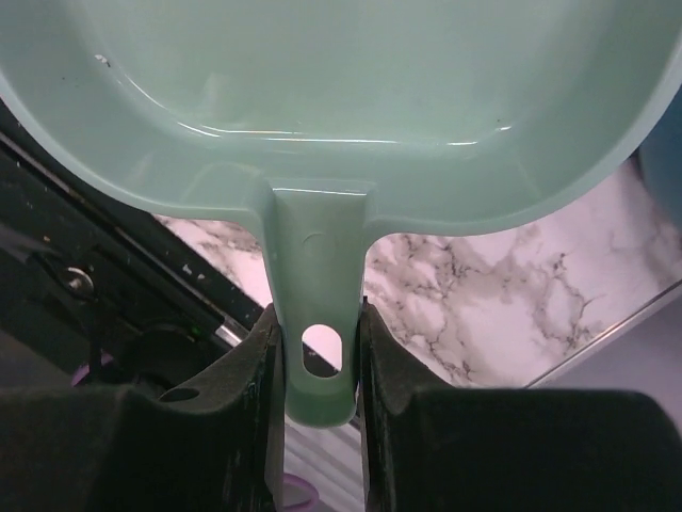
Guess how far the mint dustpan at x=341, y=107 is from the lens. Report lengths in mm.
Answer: ~110 mm
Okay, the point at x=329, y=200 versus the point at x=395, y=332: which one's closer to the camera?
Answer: the point at x=329, y=200
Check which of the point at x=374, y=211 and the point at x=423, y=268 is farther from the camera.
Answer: the point at x=423, y=268
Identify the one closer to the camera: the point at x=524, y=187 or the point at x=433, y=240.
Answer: the point at x=524, y=187
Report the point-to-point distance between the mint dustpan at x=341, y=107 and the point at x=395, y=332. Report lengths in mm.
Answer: ~261 mm
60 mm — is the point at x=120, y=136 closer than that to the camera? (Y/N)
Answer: N
